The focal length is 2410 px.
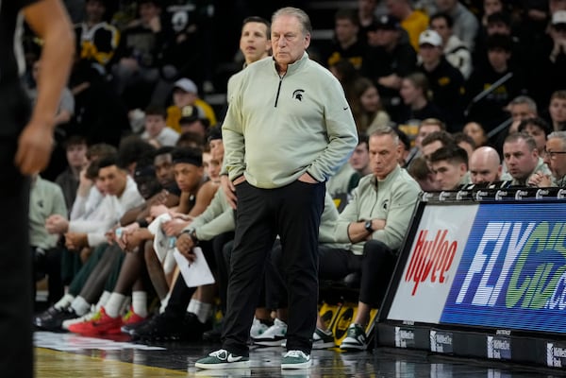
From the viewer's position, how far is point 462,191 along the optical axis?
682 inches

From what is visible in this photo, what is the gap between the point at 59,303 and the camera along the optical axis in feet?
79.2

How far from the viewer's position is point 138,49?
1415 inches

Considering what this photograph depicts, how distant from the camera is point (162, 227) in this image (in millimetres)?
21109

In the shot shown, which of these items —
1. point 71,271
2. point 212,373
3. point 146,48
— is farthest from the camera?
point 146,48

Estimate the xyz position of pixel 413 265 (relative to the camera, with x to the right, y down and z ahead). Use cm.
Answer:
(97, 56, 1780)

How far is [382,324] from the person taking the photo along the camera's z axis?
17828 mm

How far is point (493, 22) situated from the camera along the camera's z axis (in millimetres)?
28687

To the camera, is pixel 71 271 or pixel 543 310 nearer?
pixel 543 310

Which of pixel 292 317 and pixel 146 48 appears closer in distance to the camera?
pixel 292 317

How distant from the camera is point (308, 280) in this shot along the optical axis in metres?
15.4

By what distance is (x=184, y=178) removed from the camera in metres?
21.7

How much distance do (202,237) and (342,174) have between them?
3552mm

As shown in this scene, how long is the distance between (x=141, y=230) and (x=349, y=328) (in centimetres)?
393

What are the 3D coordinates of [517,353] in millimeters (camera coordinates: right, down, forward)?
(1495, 1050, 15359)

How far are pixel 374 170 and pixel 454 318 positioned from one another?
259 centimetres

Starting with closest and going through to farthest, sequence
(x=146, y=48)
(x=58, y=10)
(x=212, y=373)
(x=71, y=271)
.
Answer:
(x=58, y=10), (x=212, y=373), (x=71, y=271), (x=146, y=48)

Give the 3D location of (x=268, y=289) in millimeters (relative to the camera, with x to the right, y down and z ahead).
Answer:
(-116, 798, 19141)

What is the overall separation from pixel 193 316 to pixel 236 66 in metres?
14.9

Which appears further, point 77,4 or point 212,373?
point 77,4

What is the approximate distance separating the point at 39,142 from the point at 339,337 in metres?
11.8

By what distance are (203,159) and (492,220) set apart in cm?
535

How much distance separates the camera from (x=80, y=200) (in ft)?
87.7
